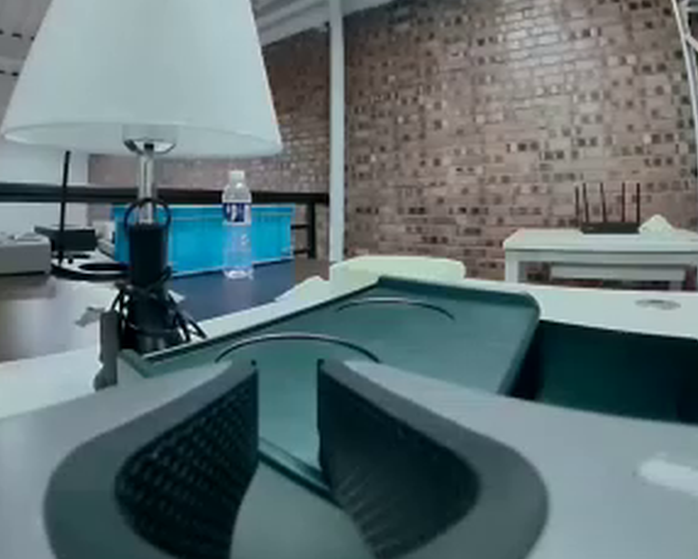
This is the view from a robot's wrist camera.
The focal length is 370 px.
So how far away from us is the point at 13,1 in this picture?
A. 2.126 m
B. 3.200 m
A

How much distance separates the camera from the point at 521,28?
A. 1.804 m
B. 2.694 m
A

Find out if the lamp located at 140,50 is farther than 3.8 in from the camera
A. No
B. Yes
B

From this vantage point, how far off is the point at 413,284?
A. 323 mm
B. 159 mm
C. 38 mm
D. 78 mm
A

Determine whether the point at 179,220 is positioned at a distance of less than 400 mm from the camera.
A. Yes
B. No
B

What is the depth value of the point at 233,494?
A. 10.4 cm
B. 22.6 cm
A

